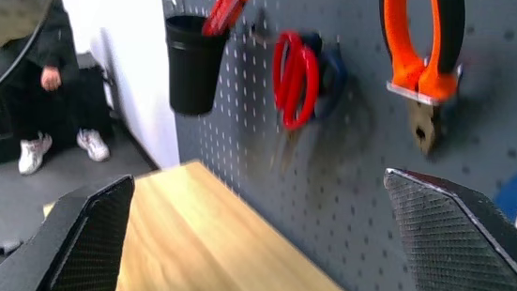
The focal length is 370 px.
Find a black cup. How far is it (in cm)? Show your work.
Pixel: (194, 53)
Edges: (169, 65), (220, 65)
Apparent size = 220 - 169 = 51 px
Actual size ≈ 6.5 cm
Distance = focal length · actual size / apparent size = 370 · 6.5 / 51 = 47.2 cm
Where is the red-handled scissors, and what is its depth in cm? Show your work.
Pixel: (294, 77)
Edges: (296, 33), (296, 129)
Apparent size = 129 - 33 = 96 px
Actual size ≈ 8.4 cm
Distance = focal length · actual size / apparent size = 370 · 8.4 / 96 = 32.4 cm
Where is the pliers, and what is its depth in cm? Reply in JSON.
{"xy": [428, 84], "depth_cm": 23.9}
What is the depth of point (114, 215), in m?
0.086
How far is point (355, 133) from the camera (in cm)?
36.0
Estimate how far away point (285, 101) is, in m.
0.346
